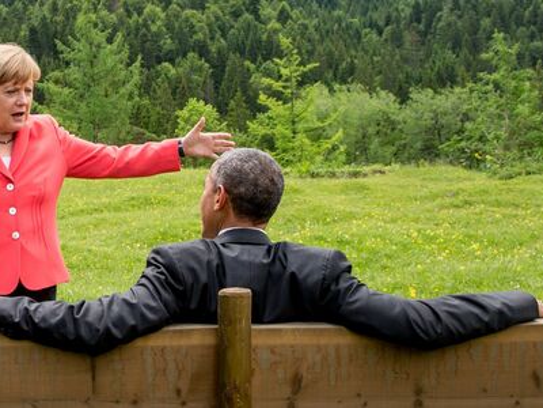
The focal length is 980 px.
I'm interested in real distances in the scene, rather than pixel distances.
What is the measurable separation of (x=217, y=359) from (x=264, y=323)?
0.42 meters

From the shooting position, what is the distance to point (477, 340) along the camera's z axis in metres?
3.03

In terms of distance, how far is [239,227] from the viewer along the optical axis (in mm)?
3563

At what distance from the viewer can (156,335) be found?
2895 mm

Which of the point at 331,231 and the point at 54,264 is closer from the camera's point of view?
the point at 54,264

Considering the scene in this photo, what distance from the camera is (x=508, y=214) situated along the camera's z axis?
21217 millimetres

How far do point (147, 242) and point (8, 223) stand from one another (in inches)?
510

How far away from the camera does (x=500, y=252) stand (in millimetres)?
16281

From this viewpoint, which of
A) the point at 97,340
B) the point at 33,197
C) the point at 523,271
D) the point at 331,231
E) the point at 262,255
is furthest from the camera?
the point at 331,231

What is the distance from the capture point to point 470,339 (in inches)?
119

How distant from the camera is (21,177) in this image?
4.47m

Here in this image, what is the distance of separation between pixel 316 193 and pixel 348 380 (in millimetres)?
21622

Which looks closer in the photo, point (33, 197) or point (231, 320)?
point (231, 320)

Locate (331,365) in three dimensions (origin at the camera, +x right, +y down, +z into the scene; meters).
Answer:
(0.18, 0.47, 2.91)

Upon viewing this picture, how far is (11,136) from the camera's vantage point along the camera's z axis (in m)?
4.61

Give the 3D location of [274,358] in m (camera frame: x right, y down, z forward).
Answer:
(0.01, 0.45, 2.89)

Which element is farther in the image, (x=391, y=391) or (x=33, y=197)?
(x=33, y=197)

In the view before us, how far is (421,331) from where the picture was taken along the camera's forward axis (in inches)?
115

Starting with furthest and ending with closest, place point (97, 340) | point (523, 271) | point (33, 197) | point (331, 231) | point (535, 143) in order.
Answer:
point (535, 143) > point (331, 231) > point (523, 271) > point (33, 197) > point (97, 340)

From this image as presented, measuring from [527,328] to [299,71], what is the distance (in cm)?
4527

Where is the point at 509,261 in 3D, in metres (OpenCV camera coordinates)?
(3.46, 0.84, 14.76)

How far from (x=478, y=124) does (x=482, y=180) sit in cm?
4910

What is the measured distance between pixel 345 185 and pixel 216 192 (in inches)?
900
